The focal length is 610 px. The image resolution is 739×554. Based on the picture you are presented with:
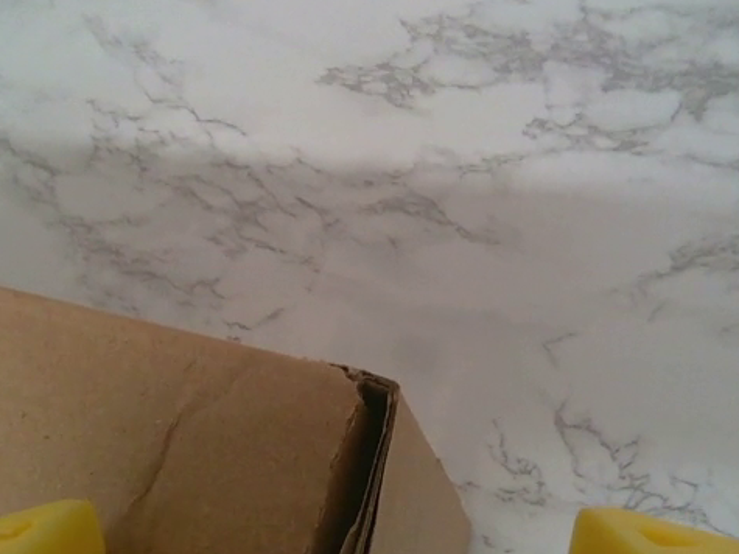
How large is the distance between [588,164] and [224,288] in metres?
0.177

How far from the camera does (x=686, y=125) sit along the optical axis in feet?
0.906

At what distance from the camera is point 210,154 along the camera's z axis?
0.334m

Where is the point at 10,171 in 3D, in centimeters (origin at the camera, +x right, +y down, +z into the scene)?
(-22.3, -6.5, 36.7)

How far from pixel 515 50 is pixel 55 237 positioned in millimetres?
267

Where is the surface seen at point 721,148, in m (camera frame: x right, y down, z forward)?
(0.148, -0.054, 0.268)

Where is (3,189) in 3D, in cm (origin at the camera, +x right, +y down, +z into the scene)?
(-22.4, -5.4, 36.2)

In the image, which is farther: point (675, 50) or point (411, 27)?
point (411, 27)

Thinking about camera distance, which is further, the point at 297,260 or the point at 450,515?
the point at 297,260

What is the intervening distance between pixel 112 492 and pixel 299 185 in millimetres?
228

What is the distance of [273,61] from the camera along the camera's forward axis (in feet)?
1.160

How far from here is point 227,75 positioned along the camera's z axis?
1.174ft

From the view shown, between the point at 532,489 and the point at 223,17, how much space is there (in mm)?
323

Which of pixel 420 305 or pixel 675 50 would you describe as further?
pixel 675 50

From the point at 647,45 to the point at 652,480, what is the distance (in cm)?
20.0

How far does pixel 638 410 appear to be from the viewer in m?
0.230

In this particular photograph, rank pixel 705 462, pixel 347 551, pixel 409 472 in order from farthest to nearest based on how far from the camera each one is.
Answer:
1. pixel 705 462
2. pixel 409 472
3. pixel 347 551

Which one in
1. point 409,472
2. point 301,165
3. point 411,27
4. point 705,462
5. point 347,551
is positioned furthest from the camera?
point 411,27

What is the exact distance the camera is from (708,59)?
0.288 m

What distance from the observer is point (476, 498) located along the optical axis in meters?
0.228

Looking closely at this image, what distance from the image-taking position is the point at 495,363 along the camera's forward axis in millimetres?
249

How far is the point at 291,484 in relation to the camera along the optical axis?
0.301ft

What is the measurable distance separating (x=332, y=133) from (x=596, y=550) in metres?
0.266
